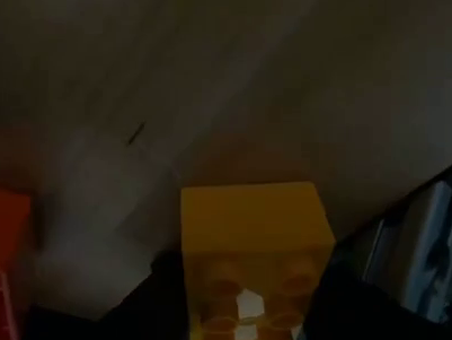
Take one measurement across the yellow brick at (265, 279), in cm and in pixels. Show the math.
Actual size ≈ 2.9 cm
Endpoints: (185, 284), (321, 277)
Size in the image = √((321 − 185)² + (284 − 277)²) = 136 px
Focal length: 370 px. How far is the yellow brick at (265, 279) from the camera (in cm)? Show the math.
Distance = focal length × actual size ÷ size in the image = 370 × 2.9 ÷ 136 = 7.9 cm
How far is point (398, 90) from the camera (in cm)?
6.5
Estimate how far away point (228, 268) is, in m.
0.075
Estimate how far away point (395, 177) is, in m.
0.081
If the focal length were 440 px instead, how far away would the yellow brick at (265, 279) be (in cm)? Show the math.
Distance = focal length × actual size ÷ size in the image = 440 × 2.9 ÷ 136 = 9.4 cm
